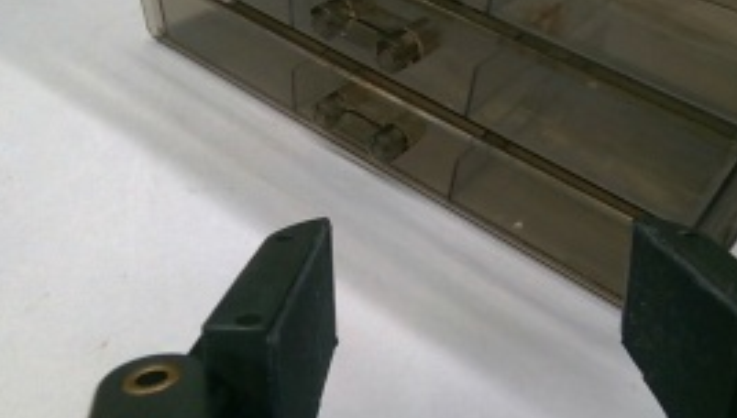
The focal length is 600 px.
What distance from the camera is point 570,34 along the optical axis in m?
0.144

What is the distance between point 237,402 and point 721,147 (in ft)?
0.405

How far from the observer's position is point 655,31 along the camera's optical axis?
129 millimetres

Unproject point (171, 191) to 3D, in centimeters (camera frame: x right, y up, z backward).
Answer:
(-6.3, 0.6, -20.3)

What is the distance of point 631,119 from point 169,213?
141 millimetres

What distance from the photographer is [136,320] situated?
0.169 m

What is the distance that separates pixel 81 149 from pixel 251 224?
0.068 metres

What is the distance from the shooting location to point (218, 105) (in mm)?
237

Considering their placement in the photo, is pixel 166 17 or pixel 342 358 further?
pixel 166 17

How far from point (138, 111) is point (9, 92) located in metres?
0.048

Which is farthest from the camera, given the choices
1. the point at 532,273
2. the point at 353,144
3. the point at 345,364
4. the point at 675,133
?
the point at 353,144

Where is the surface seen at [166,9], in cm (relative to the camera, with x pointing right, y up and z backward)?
(-7.9, 7.9, -24.8)

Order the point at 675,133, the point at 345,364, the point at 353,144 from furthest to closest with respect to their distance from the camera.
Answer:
1. the point at 353,144
2. the point at 345,364
3. the point at 675,133

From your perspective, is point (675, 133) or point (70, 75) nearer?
point (675, 133)

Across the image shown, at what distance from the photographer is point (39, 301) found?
0.172 metres

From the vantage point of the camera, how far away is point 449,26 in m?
0.165

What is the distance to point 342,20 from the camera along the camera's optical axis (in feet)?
0.597

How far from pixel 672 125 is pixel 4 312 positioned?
0.588 ft

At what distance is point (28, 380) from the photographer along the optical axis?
0.510 ft

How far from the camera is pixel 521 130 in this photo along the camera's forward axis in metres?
0.168

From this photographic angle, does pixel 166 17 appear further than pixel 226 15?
Yes

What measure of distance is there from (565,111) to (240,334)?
0.120 m

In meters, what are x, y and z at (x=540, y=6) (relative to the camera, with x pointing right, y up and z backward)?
(0.043, 0.050, -0.145)
